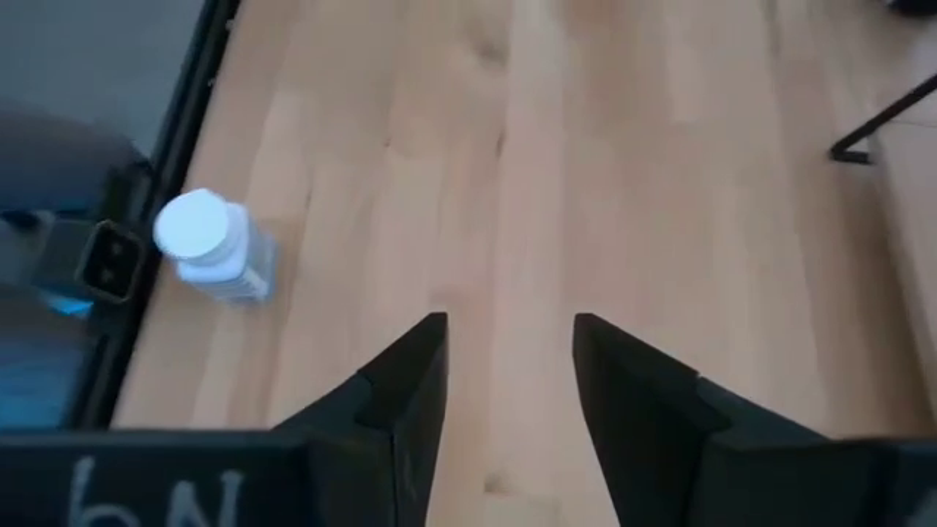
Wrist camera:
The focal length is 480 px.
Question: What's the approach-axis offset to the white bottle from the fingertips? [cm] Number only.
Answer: 15.0

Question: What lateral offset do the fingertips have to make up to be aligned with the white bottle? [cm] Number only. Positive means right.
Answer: -14.9

